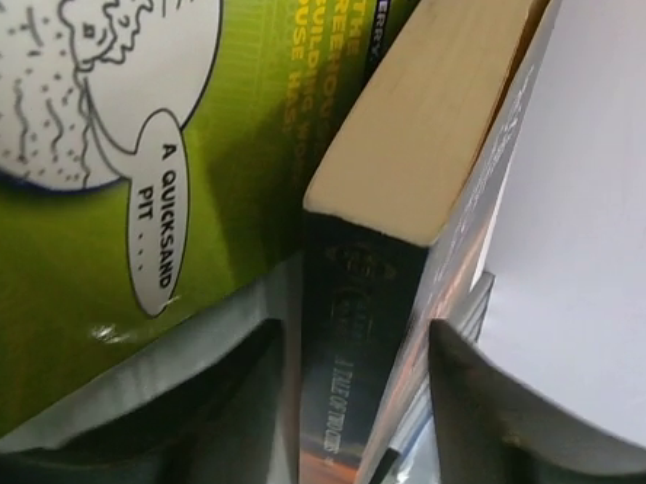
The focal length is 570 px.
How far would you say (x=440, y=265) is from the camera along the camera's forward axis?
100 millimetres

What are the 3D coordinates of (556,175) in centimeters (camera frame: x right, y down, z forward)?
(18.8, -5.4, 44.6)

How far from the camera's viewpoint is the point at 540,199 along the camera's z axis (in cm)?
46.4

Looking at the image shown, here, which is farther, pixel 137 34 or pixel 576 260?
pixel 576 260

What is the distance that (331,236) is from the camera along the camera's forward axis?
83mm

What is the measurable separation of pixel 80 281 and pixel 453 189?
5.2 cm

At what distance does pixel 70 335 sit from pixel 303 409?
0.247 ft

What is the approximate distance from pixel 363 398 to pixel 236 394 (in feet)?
0.12

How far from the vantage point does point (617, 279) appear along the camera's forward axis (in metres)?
0.46

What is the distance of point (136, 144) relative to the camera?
73mm

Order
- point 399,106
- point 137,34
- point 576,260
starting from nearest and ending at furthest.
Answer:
point 137,34, point 399,106, point 576,260

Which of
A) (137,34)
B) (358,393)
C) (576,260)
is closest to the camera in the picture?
(137,34)

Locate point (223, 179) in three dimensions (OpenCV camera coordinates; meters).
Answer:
(-0.015, -0.010, 0.091)

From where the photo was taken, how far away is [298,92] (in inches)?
3.96

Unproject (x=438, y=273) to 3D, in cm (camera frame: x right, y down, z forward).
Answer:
(2.1, 0.6, 10.4)

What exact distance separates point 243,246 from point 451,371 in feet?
0.15

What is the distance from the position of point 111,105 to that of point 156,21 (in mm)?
11

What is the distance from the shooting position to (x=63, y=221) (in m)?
0.07

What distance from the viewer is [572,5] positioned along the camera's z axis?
1.256 feet

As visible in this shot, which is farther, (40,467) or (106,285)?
(106,285)

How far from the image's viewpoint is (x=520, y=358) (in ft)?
1.81

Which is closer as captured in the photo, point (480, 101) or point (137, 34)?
point (137, 34)
